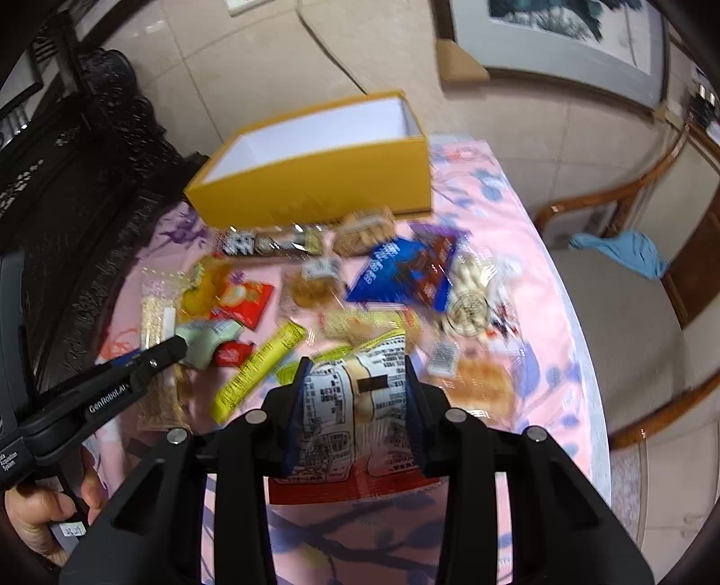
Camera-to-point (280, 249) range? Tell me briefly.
That's 0.332 metres.
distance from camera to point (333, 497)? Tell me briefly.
Depth: 0.087 metres.
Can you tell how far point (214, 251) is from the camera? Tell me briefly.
0.326 metres, roughly.
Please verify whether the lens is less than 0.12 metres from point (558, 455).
yes
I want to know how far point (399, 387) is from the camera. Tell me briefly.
The camera is 0.105 metres from point (399, 387).
